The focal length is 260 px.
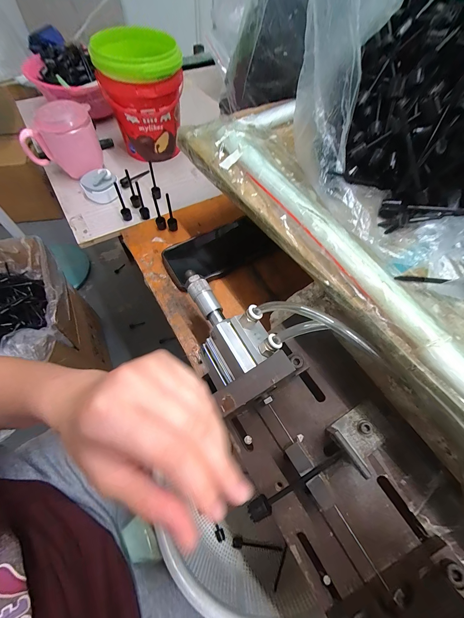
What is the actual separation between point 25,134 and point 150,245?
261mm

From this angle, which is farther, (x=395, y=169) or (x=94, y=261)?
(x=94, y=261)

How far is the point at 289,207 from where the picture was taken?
238 mm

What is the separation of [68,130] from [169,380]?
453 mm

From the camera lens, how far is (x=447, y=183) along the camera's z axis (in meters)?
0.240

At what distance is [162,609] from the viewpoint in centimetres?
32.2

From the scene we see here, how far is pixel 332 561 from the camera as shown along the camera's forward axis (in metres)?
0.212

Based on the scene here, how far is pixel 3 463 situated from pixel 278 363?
1.262ft

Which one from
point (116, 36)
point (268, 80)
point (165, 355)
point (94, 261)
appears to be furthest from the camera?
point (94, 261)

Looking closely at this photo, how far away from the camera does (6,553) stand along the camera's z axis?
0.671 feet

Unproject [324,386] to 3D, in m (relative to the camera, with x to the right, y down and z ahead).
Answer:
(0.092, 0.077, 0.259)

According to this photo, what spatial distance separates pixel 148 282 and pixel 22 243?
60.1cm

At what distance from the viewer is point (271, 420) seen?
10.15 inches

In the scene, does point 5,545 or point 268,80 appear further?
point 268,80

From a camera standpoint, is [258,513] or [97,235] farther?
[97,235]

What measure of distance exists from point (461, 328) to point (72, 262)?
1.444m

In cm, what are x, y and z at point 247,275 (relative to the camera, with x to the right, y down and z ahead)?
(2.2, -5.0, 38.2)

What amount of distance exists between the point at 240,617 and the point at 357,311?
17.25 inches

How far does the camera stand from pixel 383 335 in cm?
19.0

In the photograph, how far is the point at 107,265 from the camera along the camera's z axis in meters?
1.273

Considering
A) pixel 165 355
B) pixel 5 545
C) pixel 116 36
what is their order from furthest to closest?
pixel 116 36 → pixel 5 545 → pixel 165 355

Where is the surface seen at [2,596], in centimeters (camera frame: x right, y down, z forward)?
(-17.1, 21.5, 19.4)

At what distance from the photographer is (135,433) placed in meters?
0.128
